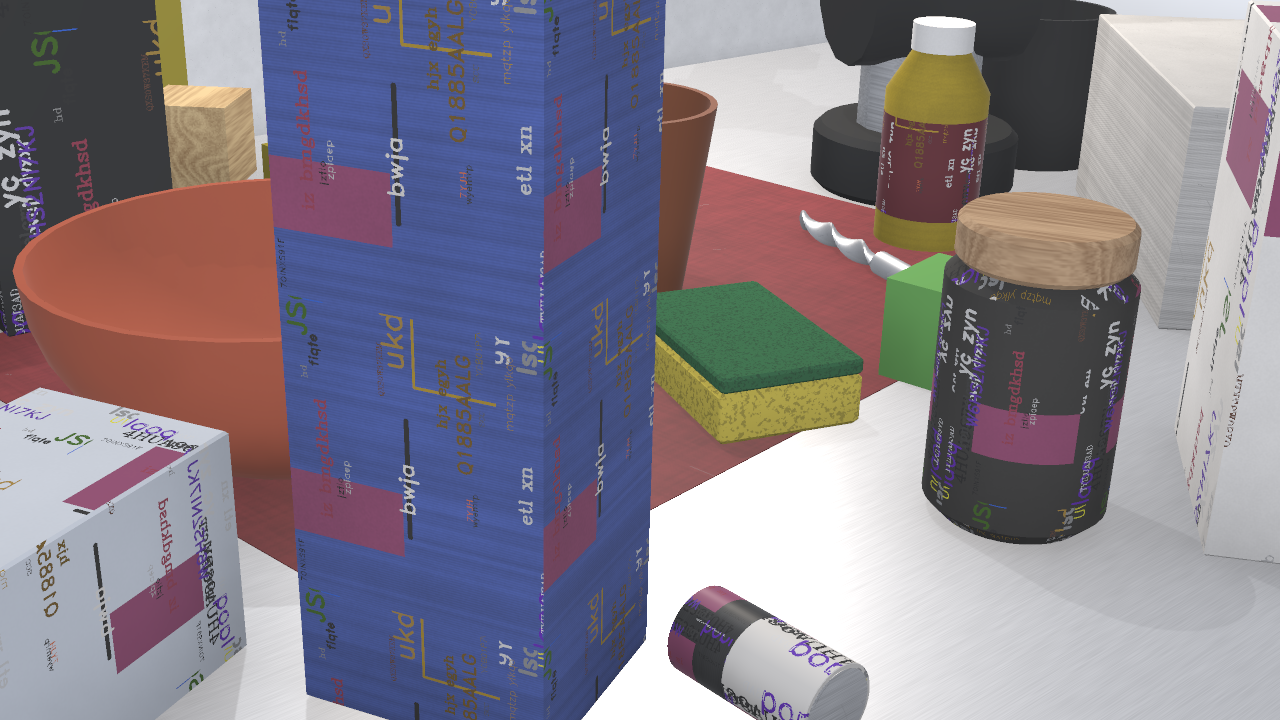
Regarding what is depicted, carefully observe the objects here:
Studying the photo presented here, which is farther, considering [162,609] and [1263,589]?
[1263,589]

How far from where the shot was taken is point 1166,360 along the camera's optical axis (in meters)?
0.65

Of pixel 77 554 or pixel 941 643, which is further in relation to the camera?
pixel 941 643

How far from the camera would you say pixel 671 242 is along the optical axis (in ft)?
2.22

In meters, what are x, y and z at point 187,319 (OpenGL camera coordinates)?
(-0.174, 0.016, -0.600)

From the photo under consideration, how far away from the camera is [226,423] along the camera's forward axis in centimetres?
47.8

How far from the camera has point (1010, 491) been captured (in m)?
0.49

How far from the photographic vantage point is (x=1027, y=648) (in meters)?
0.45

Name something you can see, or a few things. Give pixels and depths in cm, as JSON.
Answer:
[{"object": "cube", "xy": [209, 134], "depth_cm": 82.6}, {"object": "battery", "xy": [763, 661], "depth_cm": 40.0}]

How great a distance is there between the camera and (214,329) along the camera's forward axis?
60.4 centimetres

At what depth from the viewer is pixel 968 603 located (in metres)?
0.47

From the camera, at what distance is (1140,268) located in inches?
28.44

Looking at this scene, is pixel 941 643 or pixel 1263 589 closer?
pixel 941 643

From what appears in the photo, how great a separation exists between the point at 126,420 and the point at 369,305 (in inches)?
3.80

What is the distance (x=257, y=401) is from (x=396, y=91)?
0.536ft

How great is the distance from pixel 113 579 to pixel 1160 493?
1.143 ft

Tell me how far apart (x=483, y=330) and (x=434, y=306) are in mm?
13

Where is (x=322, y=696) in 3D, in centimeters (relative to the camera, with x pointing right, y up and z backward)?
(-8.5, -9.0, -41.5)
